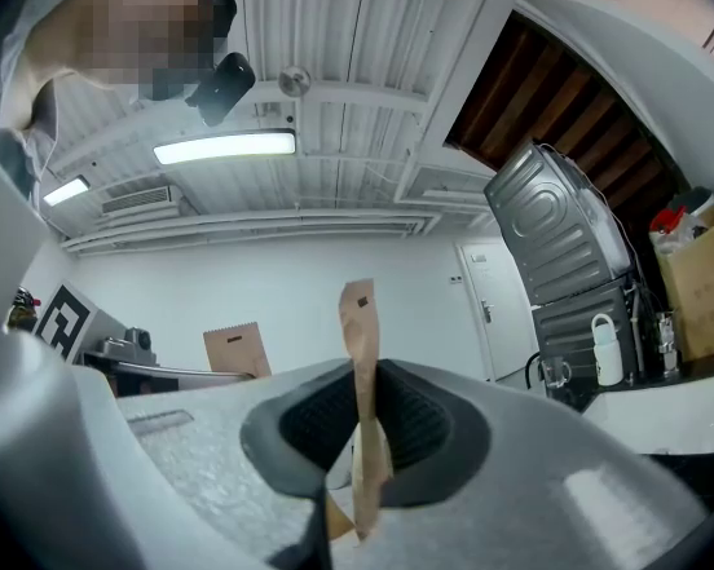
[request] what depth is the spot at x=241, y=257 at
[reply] 7.4 ft
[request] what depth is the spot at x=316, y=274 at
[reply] 7.7 ft
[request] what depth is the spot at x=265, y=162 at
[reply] 5.4 ft
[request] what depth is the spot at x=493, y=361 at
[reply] 7.4 ft
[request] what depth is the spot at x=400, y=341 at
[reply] 7.3 ft
